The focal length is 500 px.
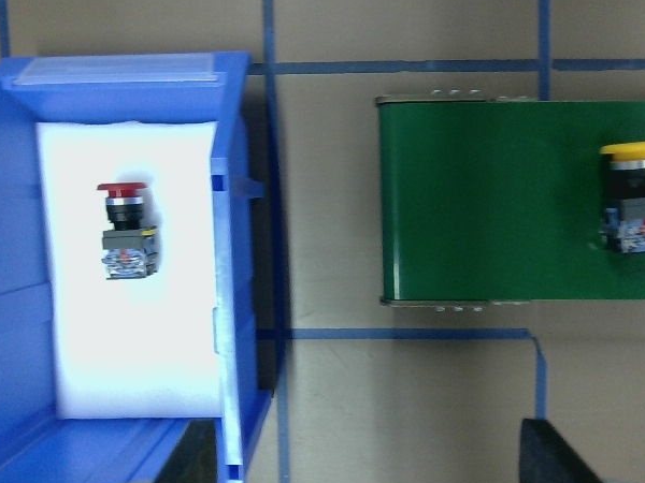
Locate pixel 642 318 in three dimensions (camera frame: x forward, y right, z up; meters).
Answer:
(0.445, 0.291, -0.070)

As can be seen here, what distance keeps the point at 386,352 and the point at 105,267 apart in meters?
0.254

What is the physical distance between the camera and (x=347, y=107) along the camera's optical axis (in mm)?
434

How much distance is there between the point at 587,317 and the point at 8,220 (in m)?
0.495

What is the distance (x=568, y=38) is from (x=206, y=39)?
306mm

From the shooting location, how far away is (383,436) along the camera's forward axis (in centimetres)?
47.4

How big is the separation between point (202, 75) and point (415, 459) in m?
0.392

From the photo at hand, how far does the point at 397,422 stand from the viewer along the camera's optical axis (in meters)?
0.471

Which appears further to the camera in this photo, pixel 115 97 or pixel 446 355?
pixel 446 355

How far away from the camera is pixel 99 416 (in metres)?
0.455

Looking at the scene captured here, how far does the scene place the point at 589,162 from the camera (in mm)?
372

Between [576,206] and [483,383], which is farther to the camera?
[483,383]

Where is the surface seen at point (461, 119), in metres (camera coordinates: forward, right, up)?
(0.374, 0.104, 0.091)

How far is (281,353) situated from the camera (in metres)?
0.468

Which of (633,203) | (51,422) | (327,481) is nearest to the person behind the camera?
(633,203)

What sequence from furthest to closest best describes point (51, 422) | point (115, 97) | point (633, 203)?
point (51, 422) > point (115, 97) > point (633, 203)

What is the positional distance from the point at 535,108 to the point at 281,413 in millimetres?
346

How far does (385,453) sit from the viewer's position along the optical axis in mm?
476

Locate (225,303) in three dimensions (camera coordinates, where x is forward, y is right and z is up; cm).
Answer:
(34.6, -6.7, -4.2)

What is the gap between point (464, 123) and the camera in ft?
1.226

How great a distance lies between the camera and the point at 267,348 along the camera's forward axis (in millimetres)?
468

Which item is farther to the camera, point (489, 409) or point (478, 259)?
point (489, 409)

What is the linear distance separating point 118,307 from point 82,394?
8.5cm
